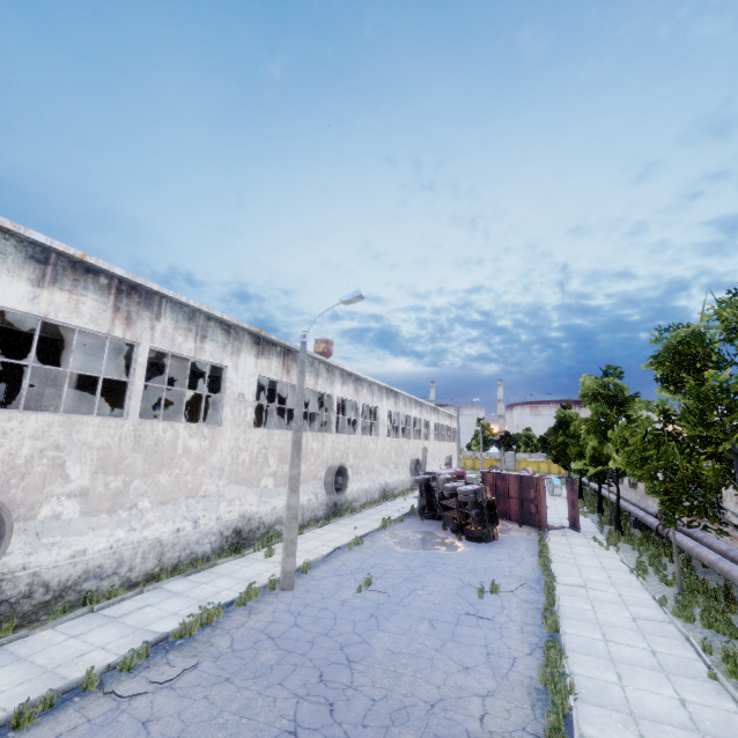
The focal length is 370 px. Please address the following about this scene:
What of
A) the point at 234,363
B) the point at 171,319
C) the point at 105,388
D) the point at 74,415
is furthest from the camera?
the point at 105,388

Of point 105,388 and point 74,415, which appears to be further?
point 105,388

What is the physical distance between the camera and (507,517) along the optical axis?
2500cm

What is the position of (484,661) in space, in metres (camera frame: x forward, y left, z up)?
(8.60, -2.68, -6.81)

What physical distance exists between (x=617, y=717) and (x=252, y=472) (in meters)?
14.8

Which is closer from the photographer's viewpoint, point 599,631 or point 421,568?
point 599,631

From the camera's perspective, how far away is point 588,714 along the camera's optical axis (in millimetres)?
6974

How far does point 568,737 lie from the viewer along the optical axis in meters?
6.40

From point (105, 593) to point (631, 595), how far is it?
17252 mm

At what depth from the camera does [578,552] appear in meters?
18.0

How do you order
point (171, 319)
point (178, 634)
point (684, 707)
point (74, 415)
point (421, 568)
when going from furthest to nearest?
point (421, 568) → point (171, 319) → point (74, 415) → point (178, 634) → point (684, 707)

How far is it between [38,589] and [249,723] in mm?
7475

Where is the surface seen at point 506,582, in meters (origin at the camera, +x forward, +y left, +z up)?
(13.66, -5.06, -7.91)

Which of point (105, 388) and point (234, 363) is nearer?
point (234, 363)

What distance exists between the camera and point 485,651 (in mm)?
8989

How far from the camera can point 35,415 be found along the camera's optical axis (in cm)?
996

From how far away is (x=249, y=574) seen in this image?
13.7 metres

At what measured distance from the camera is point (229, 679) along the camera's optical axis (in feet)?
25.1

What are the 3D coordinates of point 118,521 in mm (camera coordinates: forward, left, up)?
(11787, 7984, -4868)

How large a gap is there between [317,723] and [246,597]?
209 inches

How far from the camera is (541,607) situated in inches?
444

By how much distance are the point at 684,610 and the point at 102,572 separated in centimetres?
1754

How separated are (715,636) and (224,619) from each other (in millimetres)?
13428
